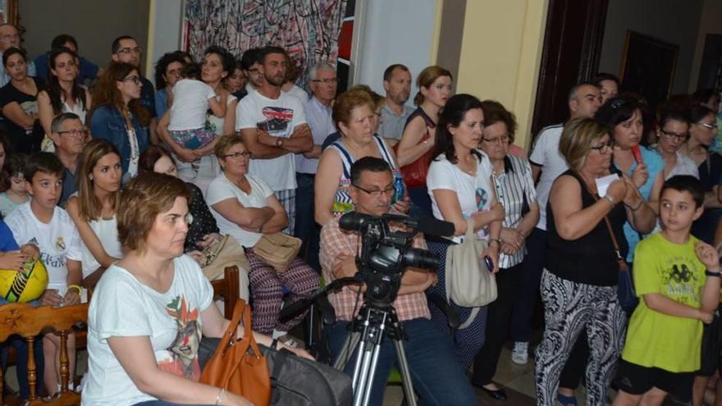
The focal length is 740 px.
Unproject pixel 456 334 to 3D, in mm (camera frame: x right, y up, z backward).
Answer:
(436, -599, -3385)

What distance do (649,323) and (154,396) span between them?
209 centimetres

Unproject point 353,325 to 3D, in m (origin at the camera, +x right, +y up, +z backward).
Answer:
(-0.03, -0.43, -2.60)

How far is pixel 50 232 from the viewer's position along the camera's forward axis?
11.0 ft

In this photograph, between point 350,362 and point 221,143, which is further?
point 221,143

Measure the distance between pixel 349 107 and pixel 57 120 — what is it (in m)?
1.63

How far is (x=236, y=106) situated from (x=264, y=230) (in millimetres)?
1216

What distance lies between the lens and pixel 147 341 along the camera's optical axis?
2.10 m

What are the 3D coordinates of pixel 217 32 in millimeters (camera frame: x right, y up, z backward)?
(-1324, 1570, -6820)

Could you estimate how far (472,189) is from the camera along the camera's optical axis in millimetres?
3426

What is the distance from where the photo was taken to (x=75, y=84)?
15.9ft

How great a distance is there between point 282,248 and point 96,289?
1736 mm

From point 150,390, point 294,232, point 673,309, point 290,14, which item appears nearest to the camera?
point 150,390

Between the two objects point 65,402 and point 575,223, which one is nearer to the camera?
point 65,402

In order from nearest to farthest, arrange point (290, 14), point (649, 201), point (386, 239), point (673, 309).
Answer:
point (386, 239)
point (673, 309)
point (649, 201)
point (290, 14)

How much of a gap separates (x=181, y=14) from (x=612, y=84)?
169 inches

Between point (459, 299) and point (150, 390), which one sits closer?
point (150, 390)

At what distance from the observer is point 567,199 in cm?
324

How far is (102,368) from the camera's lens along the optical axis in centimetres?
217

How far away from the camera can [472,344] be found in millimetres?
3365

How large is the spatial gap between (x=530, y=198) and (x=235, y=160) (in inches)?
61.7

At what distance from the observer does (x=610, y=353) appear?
3.38 metres

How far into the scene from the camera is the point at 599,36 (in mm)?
4992
